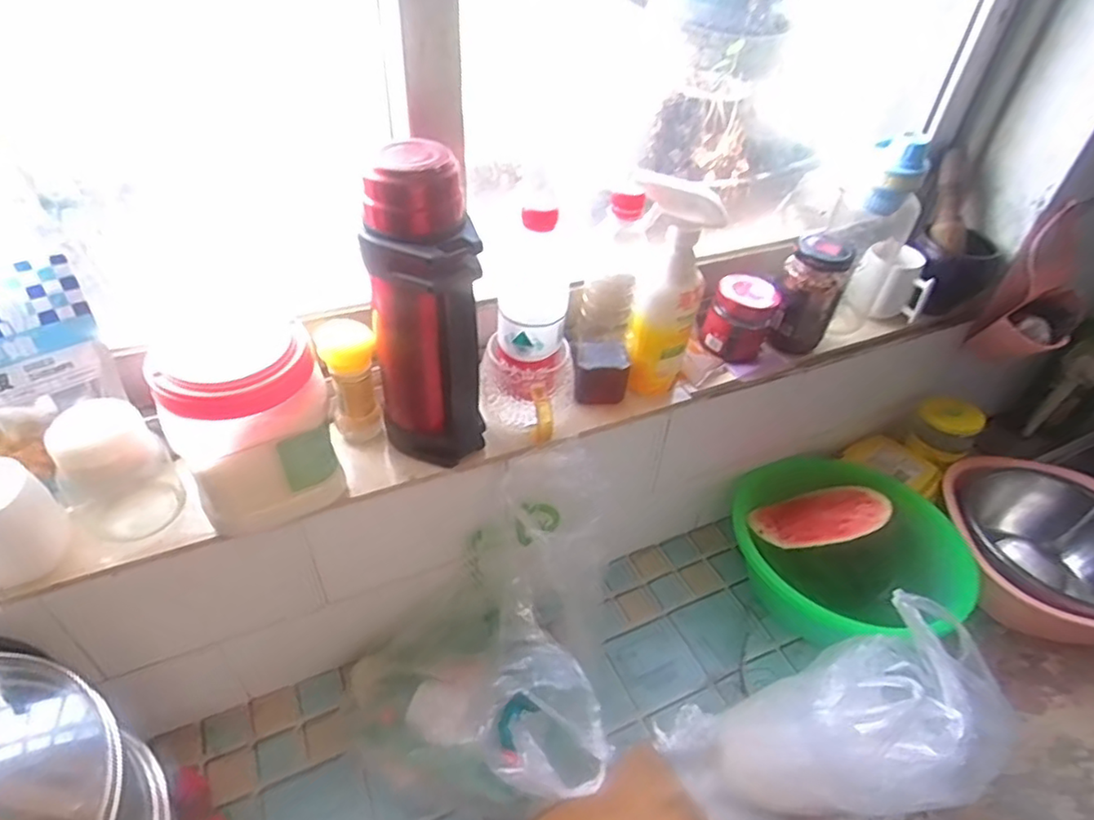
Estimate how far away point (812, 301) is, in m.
0.716
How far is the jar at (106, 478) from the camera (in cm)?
52.1
